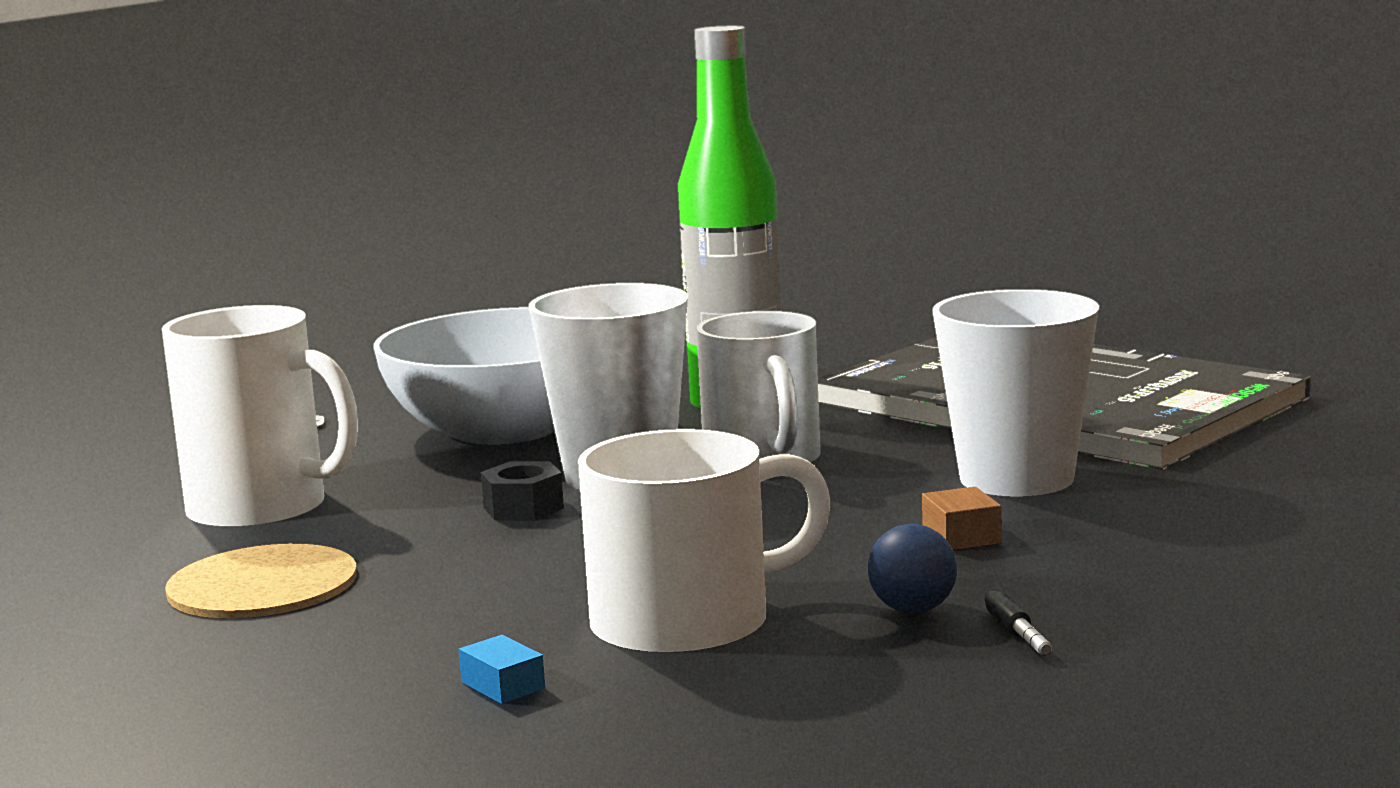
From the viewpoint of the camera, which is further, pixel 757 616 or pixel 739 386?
pixel 739 386

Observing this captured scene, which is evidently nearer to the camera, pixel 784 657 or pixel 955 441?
pixel 784 657

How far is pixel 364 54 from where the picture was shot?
12.252ft

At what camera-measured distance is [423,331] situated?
4.070 feet

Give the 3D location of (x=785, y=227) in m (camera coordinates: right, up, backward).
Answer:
(0.078, 0.152, -1.804)

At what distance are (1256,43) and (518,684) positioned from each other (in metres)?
2.568

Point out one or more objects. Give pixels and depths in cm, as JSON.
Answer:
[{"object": "ball", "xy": [912, 568], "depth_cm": 86.4}, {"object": "cup", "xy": [610, 362], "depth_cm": 104.6}]

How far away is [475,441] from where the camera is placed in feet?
3.847

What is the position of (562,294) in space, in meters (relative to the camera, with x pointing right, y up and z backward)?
(-0.077, 0.056, -1.107)

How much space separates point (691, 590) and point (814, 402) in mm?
279

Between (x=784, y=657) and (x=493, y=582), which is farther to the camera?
(x=493, y=582)

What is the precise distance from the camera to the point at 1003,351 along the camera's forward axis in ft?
3.293

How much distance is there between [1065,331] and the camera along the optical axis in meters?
1.003

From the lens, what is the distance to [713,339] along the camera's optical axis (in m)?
1.089

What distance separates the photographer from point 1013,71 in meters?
2.908

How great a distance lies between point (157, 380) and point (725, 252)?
0.438 m

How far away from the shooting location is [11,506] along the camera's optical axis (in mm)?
1109

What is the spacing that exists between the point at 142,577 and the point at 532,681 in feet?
0.872
